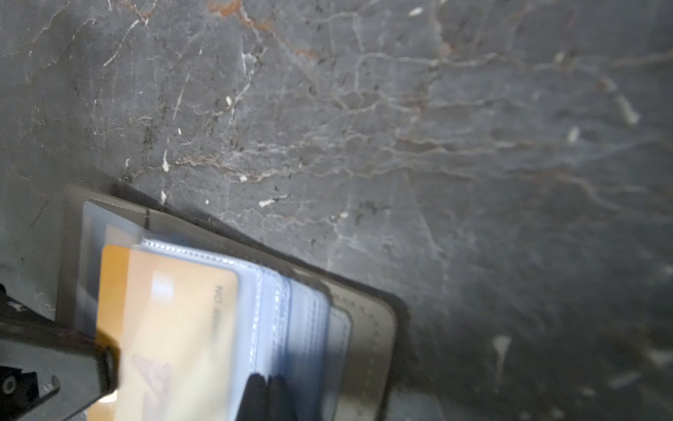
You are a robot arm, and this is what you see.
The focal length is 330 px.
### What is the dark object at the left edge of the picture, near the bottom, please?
It appears to be part of the robot's gripper.

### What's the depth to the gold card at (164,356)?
It's roughly 0.105 meters from the lens.

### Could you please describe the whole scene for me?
An open card holder with clear plastic sleeves lies on a dark grey, marbled surface with pale veins. A gold card rests on the sleeves, and dark gripper parts reach in from the edges of the picture.

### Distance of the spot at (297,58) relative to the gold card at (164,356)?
Roughly 0.102 meters.

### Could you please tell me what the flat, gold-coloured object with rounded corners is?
It is a plastic card that looks like a bank or credit card.

